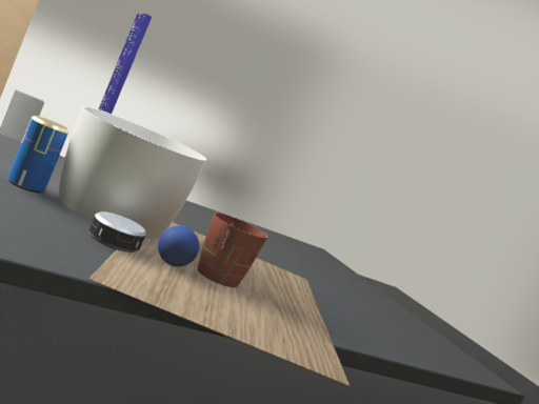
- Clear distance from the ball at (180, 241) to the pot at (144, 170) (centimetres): 7.0 centimeters
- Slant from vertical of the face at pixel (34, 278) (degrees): 0 degrees
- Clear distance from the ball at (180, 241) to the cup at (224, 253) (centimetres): 1.4 centimeters
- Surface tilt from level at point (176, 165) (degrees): 89 degrees
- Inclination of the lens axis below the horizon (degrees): 6 degrees
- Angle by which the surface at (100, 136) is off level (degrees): 89 degrees
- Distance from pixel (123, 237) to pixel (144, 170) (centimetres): 13.5 centimeters
